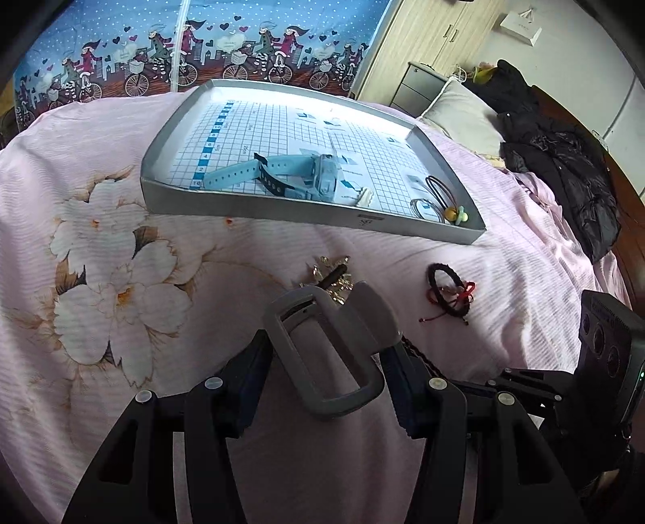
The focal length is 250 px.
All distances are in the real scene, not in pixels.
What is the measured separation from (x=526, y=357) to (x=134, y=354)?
1.087ft

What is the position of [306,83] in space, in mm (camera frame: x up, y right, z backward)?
(764, -72, -788)

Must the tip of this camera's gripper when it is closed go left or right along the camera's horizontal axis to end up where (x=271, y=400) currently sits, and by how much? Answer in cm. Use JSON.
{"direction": "left", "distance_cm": 2.7}

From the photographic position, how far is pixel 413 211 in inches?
10.17

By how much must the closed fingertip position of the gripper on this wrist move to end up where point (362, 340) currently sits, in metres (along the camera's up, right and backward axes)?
(0.006, 0.016, 0.031)

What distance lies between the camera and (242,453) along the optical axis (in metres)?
0.094

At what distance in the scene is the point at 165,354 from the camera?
110 millimetres

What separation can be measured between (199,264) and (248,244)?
1.52 inches

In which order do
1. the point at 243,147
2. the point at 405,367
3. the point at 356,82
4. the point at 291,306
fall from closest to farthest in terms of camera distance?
the point at 405,367
the point at 291,306
the point at 243,147
the point at 356,82

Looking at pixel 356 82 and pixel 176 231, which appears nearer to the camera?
pixel 176 231

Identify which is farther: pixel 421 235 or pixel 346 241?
pixel 421 235

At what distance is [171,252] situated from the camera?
5.68 inches

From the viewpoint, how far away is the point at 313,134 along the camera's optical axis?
0.908 feet

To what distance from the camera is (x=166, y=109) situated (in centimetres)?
23.3

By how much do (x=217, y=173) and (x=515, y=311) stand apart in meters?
0.333

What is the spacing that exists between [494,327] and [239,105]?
40.8 cm

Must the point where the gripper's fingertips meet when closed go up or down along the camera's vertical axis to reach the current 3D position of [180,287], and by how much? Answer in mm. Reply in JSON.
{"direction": "up", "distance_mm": 25}

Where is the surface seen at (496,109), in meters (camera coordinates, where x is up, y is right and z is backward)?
(0.637, 0.677, -0.632)

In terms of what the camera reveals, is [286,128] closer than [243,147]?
No

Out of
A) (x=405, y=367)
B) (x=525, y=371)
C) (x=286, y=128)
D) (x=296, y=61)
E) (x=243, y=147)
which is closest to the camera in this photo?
(x=405, y=367)

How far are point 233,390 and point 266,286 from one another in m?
0.091

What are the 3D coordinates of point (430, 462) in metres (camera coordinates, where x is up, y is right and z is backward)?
(-0.048, 0.027, -0.044)

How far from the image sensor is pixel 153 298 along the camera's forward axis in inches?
4.83

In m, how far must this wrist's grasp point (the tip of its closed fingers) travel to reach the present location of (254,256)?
0.075

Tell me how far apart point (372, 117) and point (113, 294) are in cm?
41.0

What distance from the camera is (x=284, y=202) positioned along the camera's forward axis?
0.170m

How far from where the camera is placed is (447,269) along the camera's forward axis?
0.221m
